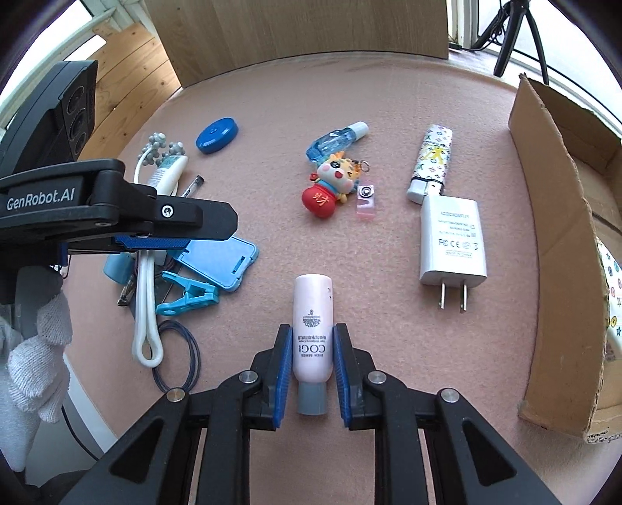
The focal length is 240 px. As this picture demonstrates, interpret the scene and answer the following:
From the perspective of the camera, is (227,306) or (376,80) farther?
(376,80)

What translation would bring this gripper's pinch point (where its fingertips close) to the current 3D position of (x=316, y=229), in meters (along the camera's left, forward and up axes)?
(-0.002, 0.019, 0.061)

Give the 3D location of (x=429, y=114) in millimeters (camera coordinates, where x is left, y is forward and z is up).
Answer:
(-104, 161, 138)

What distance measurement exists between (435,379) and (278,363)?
0.080m

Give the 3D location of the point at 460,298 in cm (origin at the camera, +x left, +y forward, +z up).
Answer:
(-7.8, 10.8, -1.5)

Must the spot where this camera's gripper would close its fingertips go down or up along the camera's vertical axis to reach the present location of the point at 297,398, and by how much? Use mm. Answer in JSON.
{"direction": "down", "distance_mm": 33}

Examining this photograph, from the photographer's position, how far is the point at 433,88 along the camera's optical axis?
0.173 m

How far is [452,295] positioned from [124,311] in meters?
0.264

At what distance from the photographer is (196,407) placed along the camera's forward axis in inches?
2.54

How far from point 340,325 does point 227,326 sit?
0.238 feet

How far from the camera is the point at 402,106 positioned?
0.562 ft

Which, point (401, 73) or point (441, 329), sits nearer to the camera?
point (441, 329)

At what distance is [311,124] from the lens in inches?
7.41

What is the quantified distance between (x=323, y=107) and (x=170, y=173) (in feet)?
0.527

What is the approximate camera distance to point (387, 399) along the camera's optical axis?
66 millimetres

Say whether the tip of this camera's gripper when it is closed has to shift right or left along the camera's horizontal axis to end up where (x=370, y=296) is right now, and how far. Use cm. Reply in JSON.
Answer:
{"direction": "right", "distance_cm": 3.0}

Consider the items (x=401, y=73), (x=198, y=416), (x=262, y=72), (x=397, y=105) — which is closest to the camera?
(x=198, y=416)

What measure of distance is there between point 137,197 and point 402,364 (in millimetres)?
139

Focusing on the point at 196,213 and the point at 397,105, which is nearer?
the point at 196,213

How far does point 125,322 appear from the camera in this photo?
0.558 feet

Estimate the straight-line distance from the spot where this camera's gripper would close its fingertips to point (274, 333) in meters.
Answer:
0.022

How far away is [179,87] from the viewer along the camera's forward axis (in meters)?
0.387

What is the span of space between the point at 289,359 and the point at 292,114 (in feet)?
0.718

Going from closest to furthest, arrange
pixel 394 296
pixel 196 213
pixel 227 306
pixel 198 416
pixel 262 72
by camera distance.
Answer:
pixel 198 416
pixel 196 213
pixel 394 296
pixel 227 306
pixel 262 72

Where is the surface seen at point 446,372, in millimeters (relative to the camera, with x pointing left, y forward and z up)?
(-69, 101, -53)

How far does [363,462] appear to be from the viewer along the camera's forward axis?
0.094 m

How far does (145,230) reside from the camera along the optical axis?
3.10 inches
